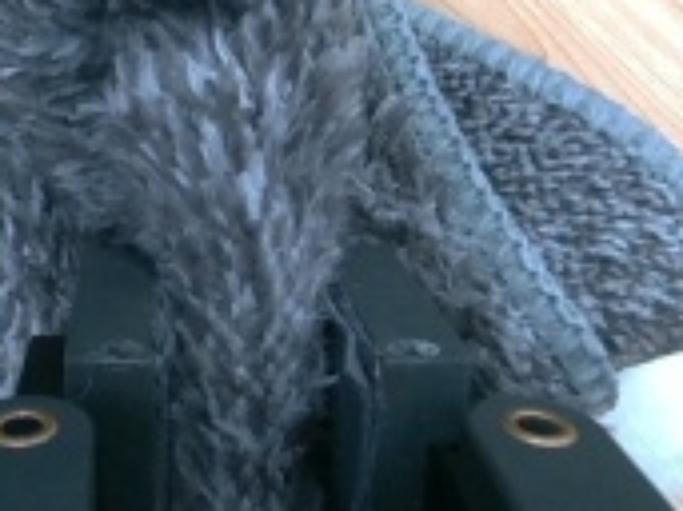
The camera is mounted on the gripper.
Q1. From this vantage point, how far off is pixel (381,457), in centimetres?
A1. Its depth is about 7.8cm.

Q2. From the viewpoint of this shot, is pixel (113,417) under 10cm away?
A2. Yes

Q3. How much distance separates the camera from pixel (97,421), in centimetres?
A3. I'd say 7.3cm.

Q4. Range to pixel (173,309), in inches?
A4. Depth: 3.3in.

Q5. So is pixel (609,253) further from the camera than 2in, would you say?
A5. Yes

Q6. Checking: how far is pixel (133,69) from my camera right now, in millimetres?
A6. Approximately 80mm.

